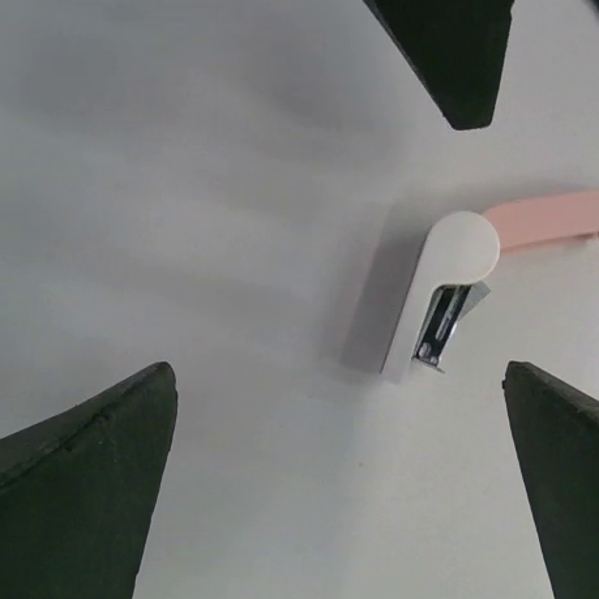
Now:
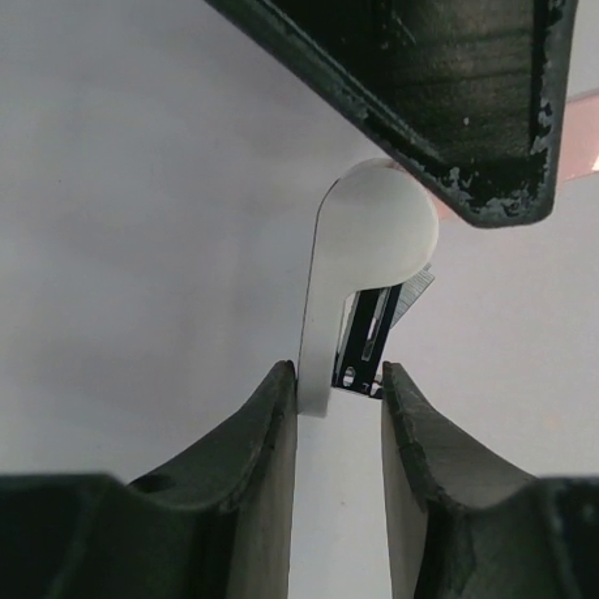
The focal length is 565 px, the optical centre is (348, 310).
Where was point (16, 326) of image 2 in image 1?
[19, 249]
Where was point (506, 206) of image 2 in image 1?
moved
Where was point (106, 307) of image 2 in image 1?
[133, 240]
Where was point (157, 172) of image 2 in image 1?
[218, 118]
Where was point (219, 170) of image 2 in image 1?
[284, 126]
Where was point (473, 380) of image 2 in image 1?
[502, 349]
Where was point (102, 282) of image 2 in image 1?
[134, 215]
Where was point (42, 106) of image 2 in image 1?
[106, 38]
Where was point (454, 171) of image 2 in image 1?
moved
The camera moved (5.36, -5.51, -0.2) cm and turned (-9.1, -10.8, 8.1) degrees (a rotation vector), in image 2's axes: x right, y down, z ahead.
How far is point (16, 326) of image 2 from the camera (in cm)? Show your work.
Same point in image 1: (19, 249)
Lens distortion: small
Without the rotation = (19, 249) rotated by (9.1, 10.8, -8.1) degrees = (132, 203)
Disparity in y = 203 - 326 = -123 px
Pixels from centre = 203 - 310 = -107 px
Depth = (focal length · move down - pixels from centre · move ahead) / disparity = (565 · (-5.51) - (-107) · (-0.2)) / (-123) = (-3113.15 - 21.4) / (-123) = -3134.55 / (-123) = 25.5 cm
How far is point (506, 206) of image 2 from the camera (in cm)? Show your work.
Same point in image 1: it moved, so can't triangulate
Depth by eye ≈ 8.0 cm
